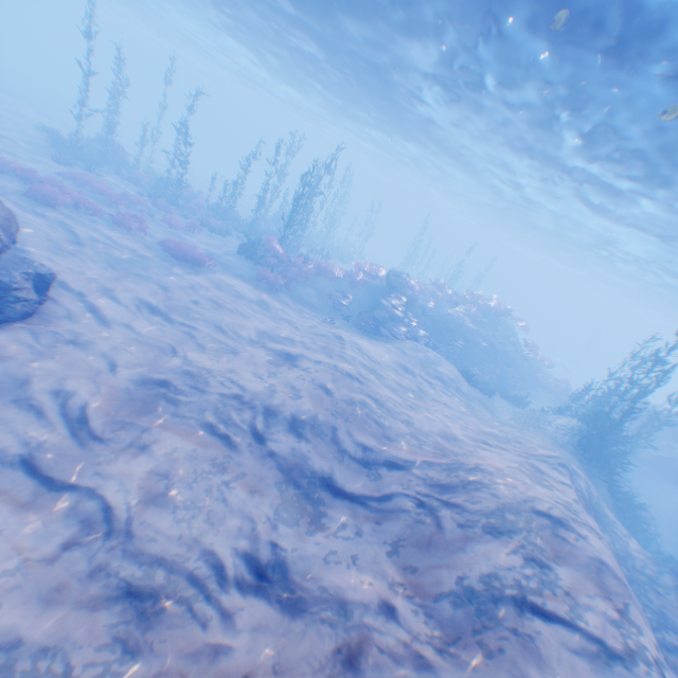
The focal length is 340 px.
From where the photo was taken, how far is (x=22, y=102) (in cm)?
2939

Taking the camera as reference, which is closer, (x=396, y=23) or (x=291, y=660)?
(x=291, y=660)

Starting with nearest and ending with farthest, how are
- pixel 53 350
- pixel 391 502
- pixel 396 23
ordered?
pixel 391 502
pixel 53 350
pixel 396 23

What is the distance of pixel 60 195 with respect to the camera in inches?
585

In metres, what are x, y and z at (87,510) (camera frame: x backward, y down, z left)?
(-5.24, 2.64, 3.89)

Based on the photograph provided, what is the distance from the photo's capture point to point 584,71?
10727 mm

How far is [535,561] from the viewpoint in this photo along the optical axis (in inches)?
207

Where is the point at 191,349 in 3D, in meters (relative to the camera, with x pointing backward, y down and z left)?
(-10.30, 0.31, 4.49)

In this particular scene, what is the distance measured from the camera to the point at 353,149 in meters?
58.5

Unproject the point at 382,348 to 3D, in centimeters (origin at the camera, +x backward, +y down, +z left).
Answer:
(-1605, 43, -208)

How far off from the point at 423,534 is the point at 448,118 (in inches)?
906

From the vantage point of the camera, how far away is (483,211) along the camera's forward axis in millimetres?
47938

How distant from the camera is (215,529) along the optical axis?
572cm

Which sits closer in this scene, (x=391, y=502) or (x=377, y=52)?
(x=391, y=502)

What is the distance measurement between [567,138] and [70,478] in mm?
21068

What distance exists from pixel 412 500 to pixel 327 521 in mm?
1777

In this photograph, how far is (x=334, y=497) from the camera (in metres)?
7.09

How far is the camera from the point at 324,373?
10828 mm

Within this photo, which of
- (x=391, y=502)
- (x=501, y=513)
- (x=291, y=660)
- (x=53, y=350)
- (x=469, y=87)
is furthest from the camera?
(x=469, y=87)

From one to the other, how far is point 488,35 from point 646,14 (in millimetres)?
4981

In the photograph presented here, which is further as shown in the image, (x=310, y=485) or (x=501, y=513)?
(x=310, y=485)

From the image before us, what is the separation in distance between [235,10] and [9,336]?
25.9 meters

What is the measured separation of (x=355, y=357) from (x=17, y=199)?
15.1 metres
